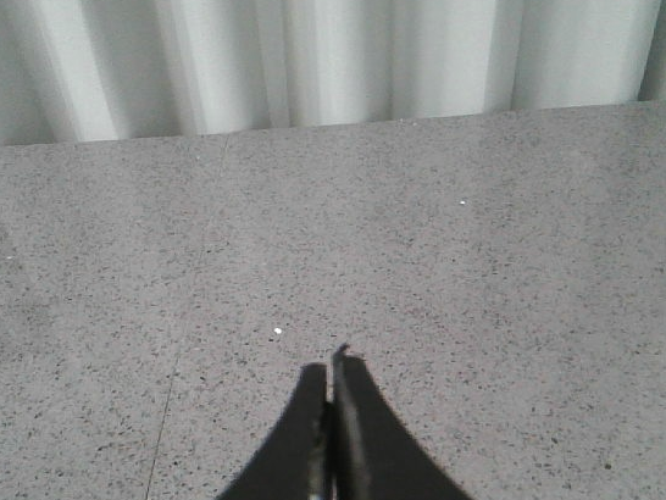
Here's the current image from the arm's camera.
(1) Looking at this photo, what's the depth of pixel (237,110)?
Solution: 63.0 centimetres, roughly.
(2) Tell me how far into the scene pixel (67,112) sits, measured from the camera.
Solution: That's 64.2 centimetres.
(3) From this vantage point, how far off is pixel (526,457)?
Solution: Around 32.1 centimetres.
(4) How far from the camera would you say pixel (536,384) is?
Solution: 35.8 centimetres.
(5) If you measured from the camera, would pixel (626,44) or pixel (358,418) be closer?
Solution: Should be pixel (358,418).
